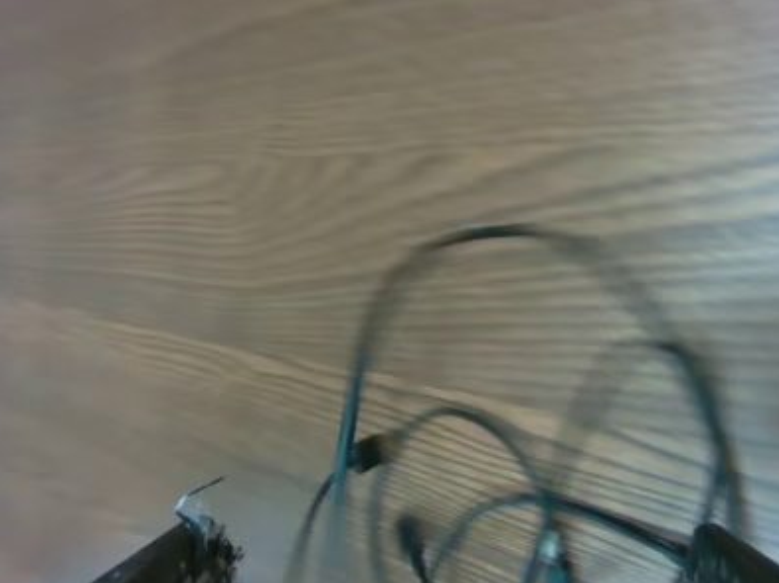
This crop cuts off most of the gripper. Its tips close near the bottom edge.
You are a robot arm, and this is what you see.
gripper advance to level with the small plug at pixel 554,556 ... 152 millimetres
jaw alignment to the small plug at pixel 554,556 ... right 40 millimetres, down 152 millimetres
